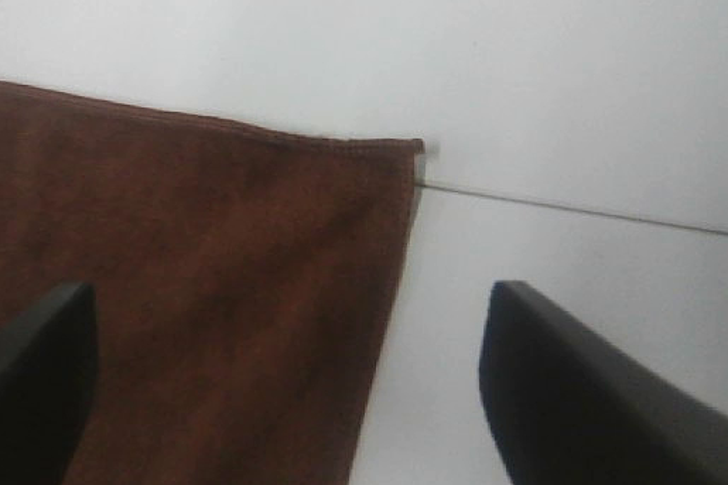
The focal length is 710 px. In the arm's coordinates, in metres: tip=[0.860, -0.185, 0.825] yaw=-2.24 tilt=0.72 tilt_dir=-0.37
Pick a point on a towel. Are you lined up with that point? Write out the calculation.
Towel: pixel (120, 246)
Going straight down, the gripper lands at: (363, 355)
Offset right in the picture ≈ -0.081 m
Offset up in the picture ≈ 0.036 m
Picture right, in the arm's axes = (cos(yaw), sin(yaw)) = (cos(-2.24), sin(-2.24)) = (-0.620, -0.784)
Picture up, in the arm's axes = (-sin(yaw), cos(yaw)) = (0.784, -0.620)
Move = offset right × picture right + offset up × picture up = -0.081 × (-0.620, -0.784) + 0.036 × (0.784, -0.620) = (0.078, 0.041) m
Target = tip + move = (0.860, -0.185) + (0.078, 0.041) = (0.938, -0.144) m
Length of the move = √(0.078² + 0.041²) = 0.088 m
Lined up (within 0.02 m)? 0.088 ≥ 0.02, so no
